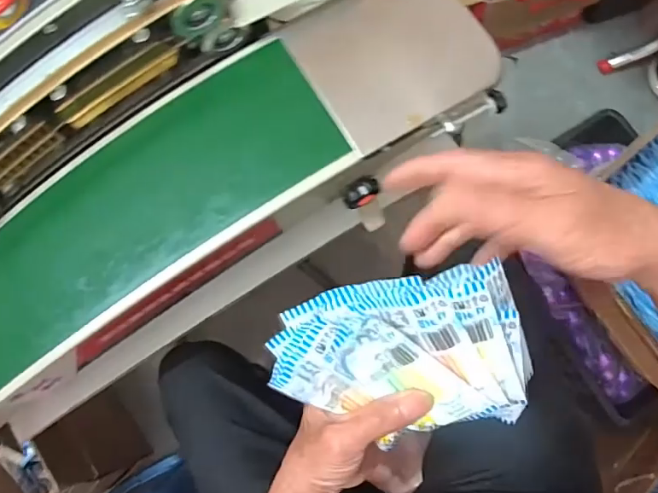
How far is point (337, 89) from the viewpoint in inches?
16.98

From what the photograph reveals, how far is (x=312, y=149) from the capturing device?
1.484 ft

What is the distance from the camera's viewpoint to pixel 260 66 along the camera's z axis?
0.471 m

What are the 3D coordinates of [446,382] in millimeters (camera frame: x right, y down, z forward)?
(67, 80, 293)

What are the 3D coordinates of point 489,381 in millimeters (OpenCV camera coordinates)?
(93, 79, 288)

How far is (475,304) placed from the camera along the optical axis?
0.265 metres

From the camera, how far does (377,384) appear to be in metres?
0.313

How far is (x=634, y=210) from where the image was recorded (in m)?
0.233

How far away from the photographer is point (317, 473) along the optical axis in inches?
12.92

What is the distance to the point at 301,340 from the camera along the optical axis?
12.47 inches

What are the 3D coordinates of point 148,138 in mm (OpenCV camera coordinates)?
(-169, -99, 459)

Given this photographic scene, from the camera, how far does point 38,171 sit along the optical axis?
0.453m
